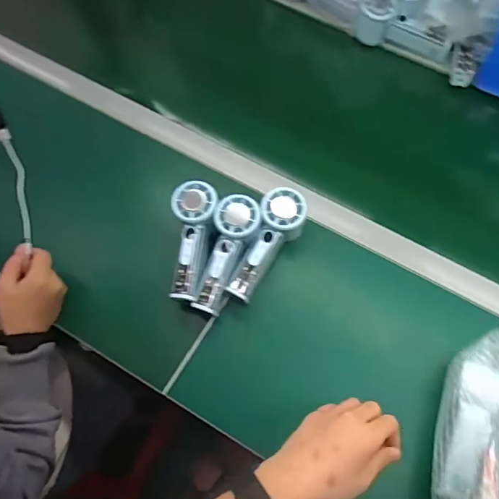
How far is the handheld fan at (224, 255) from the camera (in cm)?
57.3
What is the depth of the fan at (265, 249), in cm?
58.9
